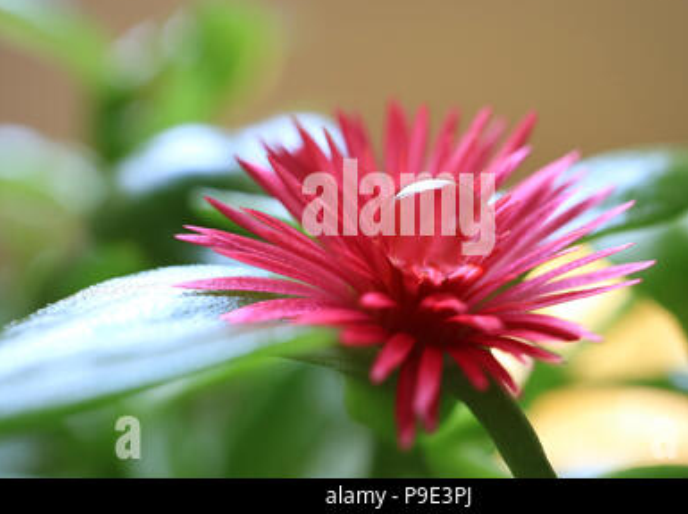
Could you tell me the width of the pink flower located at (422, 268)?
Side to side, the width of the pink flower located at (422, 268) is about 0.015 metres.
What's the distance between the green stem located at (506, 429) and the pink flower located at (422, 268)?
In the real scene, the green stem located at (506, 429) and the pink flower located at (422, 268) are separated by 0.006 metres, point to point.
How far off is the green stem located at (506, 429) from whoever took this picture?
From where the picture was taken, the green stem located at (506, 429) is about 0.038 metres away.
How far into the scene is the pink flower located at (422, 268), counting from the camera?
Measured from the camera, the pink flower located at (422, 268) is 0.039 metres away.
